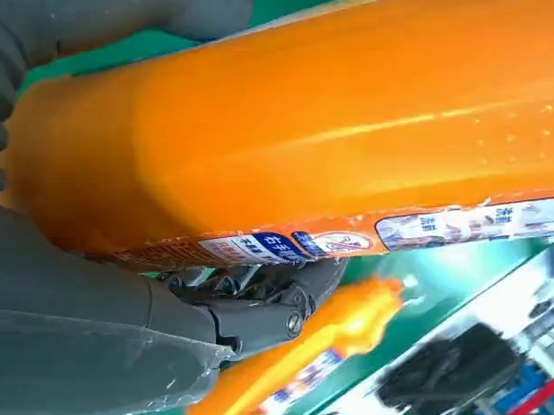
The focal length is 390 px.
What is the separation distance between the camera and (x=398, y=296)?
0.417 metres

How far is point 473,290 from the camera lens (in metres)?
0.664

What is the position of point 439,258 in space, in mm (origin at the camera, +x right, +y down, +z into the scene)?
(212, 66, 506)

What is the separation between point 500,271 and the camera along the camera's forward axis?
0.657 metres

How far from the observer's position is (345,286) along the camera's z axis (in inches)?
16.62

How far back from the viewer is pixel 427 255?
1.584 feet

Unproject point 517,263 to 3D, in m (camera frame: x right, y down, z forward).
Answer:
(0.413, 0.096, 0.668)

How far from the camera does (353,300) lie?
0.404 meters

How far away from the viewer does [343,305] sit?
402 mm

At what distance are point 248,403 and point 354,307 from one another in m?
0.147

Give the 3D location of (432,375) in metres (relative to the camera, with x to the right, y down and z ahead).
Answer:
(0.281, 0.304, 0.698)

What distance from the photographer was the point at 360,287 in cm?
41.6

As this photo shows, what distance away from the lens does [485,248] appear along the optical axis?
562mm

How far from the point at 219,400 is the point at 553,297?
0.935 meters
